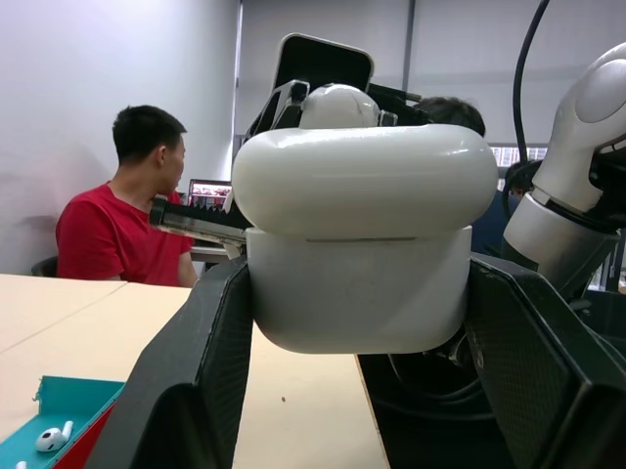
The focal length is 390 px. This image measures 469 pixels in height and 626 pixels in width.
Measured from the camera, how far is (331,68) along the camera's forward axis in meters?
0.181

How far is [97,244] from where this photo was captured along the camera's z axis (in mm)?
941

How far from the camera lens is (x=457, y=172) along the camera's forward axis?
7.2 cm

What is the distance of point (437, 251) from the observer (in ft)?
0.272

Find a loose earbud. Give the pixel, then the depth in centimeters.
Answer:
(48, 437), 27.4 centimeters

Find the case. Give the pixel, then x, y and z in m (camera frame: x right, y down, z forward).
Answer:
(358, 294), at (0.011, 0.012, 0.085)

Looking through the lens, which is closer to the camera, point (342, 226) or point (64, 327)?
point (342, 226)

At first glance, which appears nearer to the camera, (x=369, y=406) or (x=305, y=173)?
(x=305, y=173)

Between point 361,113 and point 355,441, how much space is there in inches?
11.48

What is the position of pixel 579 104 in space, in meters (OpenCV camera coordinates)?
(0.180, -0.090, 0.254)

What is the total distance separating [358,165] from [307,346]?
0.144 ft

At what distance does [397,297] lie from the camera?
0.085 metres

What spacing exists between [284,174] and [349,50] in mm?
130

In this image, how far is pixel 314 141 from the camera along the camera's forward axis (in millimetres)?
76

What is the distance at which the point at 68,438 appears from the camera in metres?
0.285

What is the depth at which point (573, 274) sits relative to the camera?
0.924 ft

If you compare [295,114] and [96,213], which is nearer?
[295,114]

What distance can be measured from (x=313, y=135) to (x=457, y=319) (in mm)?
52

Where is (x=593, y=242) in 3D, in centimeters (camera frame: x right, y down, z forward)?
(19.8, 0.3, 26.6)
